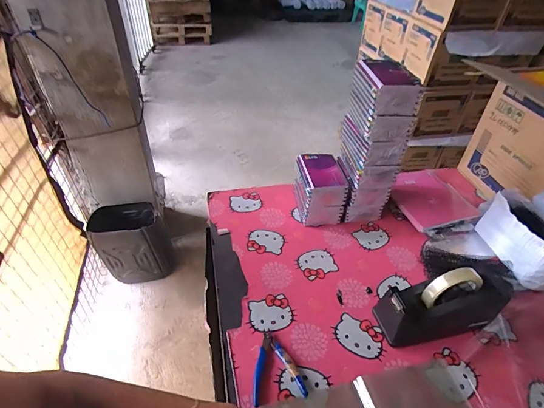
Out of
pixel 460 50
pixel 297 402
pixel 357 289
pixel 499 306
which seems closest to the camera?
pixel 297 402

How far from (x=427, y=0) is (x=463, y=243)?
1.737 m

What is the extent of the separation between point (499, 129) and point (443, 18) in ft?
4.613

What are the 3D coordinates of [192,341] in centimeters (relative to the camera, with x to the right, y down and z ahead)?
(-34.5, 60.0, 148.6)

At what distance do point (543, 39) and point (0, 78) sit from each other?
2.659 metres

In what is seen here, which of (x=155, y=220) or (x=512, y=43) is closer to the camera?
(x=155, y=220)

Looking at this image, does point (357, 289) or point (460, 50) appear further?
point (460, 50)

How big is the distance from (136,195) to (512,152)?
5.116 ft

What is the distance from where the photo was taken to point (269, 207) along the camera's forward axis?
0.867 m

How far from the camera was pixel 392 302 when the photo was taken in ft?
1.880

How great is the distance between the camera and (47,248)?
1.250 m

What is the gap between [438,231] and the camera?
2.657 ft

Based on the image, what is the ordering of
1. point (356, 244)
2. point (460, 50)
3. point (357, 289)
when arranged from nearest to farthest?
point (357, 289) → point (356, 244) → point (460, 50)

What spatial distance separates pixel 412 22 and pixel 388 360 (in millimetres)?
2150

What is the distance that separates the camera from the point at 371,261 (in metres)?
0.744

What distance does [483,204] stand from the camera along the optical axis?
82.4 cm

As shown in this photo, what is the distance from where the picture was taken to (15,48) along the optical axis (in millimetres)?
1200

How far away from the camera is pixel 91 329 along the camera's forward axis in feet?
4.889

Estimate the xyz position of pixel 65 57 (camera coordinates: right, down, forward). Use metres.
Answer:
(-0.719, -0.510, 1.185)

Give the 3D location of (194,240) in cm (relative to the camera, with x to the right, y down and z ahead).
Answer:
(-44.4, 21.1, 195.3)

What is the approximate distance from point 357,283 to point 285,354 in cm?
21.9

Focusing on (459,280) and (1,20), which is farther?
(1,20)

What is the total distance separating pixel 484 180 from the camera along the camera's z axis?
0.948 meters
